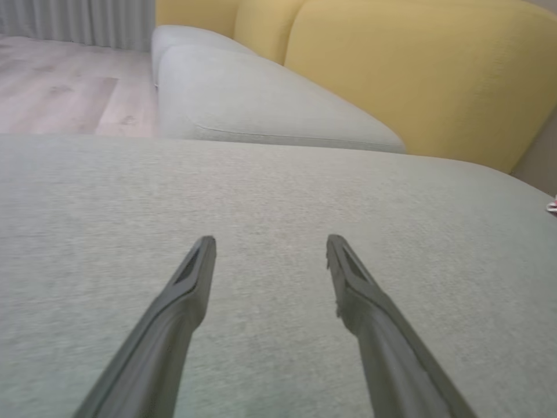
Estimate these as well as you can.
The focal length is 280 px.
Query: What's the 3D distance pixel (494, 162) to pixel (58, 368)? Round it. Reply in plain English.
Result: The distance separating pixel (494, 162) and pixel (58, 368) is roughly 0.91 meters.
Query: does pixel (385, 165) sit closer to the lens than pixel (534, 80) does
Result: Yes.
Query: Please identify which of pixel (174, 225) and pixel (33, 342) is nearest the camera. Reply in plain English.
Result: In this photo, of pixel (174, 225) and pixel (33, 342), the one closer to the camera is pixel (33, 342).
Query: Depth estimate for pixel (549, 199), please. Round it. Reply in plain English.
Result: From where the picture was taken, pixel (549, 199) is about 0.46 meters away.
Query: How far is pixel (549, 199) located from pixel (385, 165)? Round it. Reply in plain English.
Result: Pixel (549, 199) and pixel (385, 165) sit about 0.31 meters from each other.
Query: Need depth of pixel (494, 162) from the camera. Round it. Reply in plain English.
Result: The distance from the camera to pixel (494, 162) comes out to 0.73 meters.
